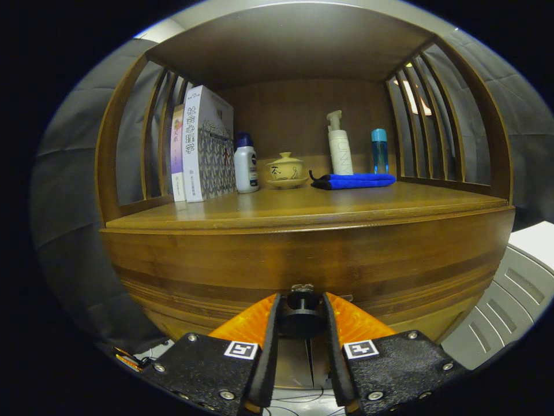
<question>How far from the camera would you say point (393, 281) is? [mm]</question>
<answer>About 126 mm from the camera.</answer>
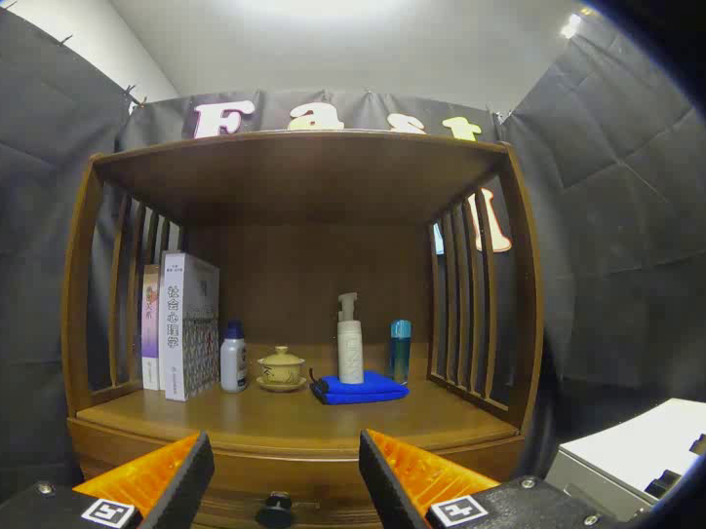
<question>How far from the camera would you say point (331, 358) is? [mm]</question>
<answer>About 611 mm from the camera.</answer>
